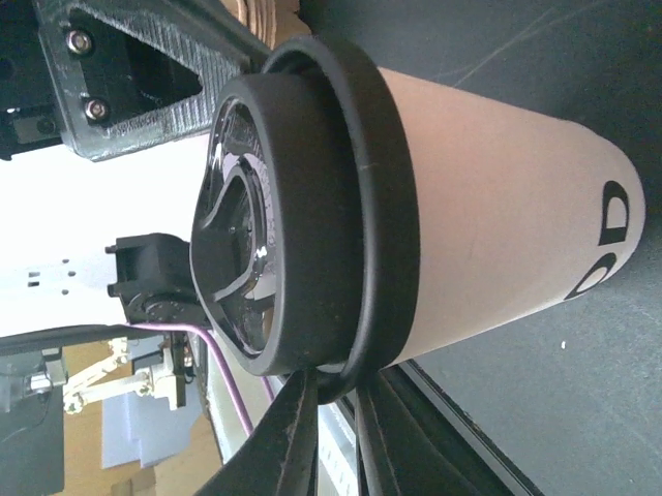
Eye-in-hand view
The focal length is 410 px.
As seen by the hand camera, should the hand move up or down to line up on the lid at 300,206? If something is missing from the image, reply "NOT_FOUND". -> Up
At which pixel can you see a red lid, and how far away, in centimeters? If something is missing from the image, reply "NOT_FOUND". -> NOT_FOUND
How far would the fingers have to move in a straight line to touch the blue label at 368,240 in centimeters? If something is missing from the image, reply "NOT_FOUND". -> NOT_FOUND
